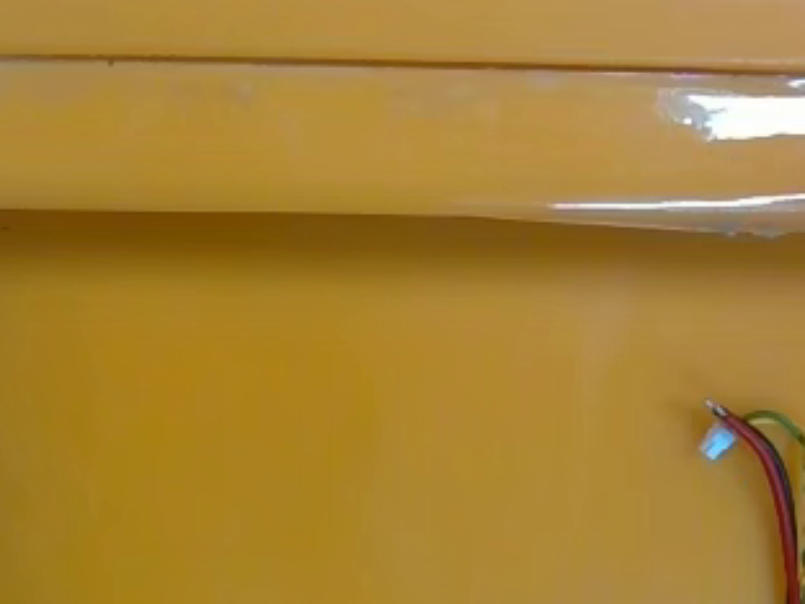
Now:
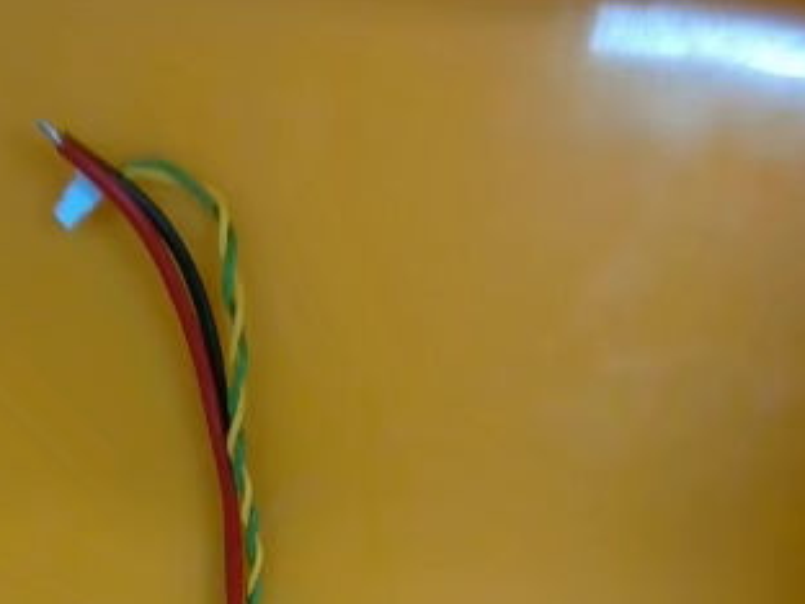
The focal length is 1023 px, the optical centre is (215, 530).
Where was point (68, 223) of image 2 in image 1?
[712, 456]
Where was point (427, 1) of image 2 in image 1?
out of view
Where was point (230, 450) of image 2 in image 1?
[802, 587]
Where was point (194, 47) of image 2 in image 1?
[798, 348]
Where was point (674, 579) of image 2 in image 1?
out of view
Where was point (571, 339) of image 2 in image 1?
out of view
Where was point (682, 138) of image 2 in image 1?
out of view
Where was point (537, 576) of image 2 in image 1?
out of view
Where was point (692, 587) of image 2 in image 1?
out of view
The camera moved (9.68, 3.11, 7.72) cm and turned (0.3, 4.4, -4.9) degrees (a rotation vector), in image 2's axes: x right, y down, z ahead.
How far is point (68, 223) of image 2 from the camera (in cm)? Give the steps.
Same point in image 1: (712, 456)
Lens distortion: small
Corrected for the turn = (712, 456) rotated by (-0.3, -4.4, 4.9) degrees = (622, 502)
Disparity in x = 622 - 68 = 554 px
Pixels from centre = 622 - 215 = 407 px
Depth = (focal length * move right - pixels from centre * move ahead) / disparity = (1023 * 9.68 - 407 * 7.72) / 554 = (9902.64 - 3142.04) / 554 = 6760.6 / 554 = 12.2 cm
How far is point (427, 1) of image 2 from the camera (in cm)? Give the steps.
Same point in image 1: out of view, so can't triangulate
Estimated depth ≈ 11.5 cm
